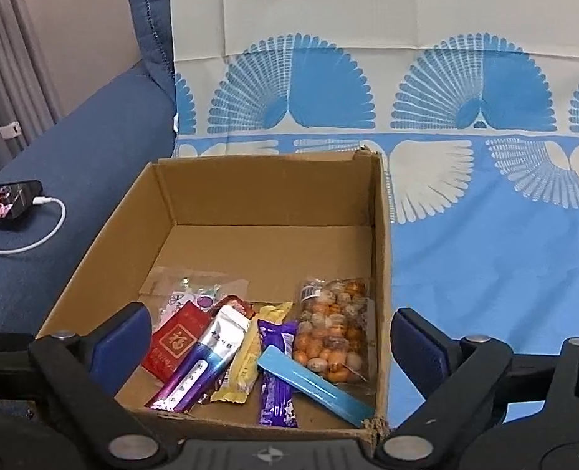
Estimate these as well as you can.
What depth does the camera see the spot at (135, 219) at? Roughly is fine.

52 cm.

Does the camera see the spot at (426, 148) at a greater distance than the spot at (123, 241)?

Yes.

The spot at (356, 81) to the spot at (123, 241), how far? Roughly is fine.

43 cm.

The spot at (356, 81) vs the spot at (326, 371), which is nearer the lens?

The spot at (326, 371).

Relative to the camera, is the spot at (240, 370) farther off than the spot at (467, 1)?

No.

